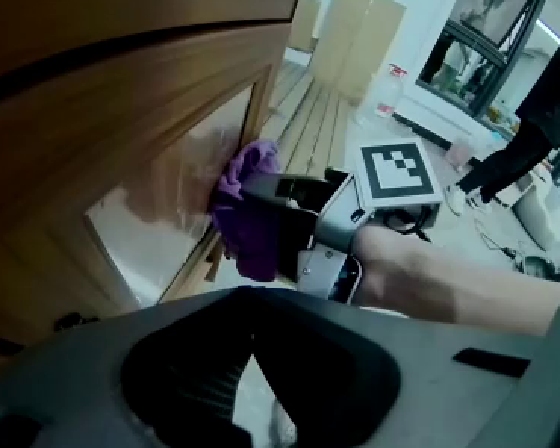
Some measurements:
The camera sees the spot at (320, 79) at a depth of 1.834 m.
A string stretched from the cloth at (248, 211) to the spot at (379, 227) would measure 0.123 m.
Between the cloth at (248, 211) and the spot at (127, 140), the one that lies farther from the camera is the cloth at (248, 211).
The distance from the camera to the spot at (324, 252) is 0.185 m.
